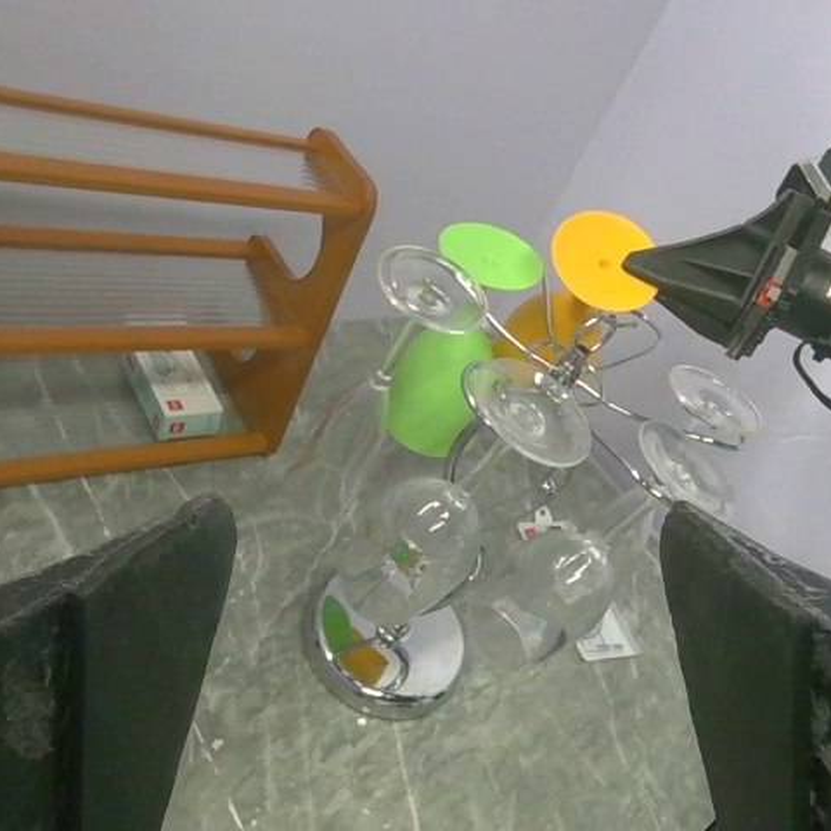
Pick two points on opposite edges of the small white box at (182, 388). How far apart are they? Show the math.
Actual span ≈ 6.3 cm
Endpoints: (142, 406), (206, 378)
Span in pixels = √((206 − 142)² + (406 − 378)²) = 70 px
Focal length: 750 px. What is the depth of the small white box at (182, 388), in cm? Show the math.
Distance = focal length × actual span / span in pixels = 750 × 6.3 / 70 = 67.5 cm
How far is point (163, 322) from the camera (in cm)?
60.3
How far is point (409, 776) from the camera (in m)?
0.576
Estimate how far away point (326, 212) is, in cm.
56.3
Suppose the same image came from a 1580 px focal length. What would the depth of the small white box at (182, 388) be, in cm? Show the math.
Distance = focal length × actual span / span in pixels = 1580 × 6.3 / 70 = 142.2 cm
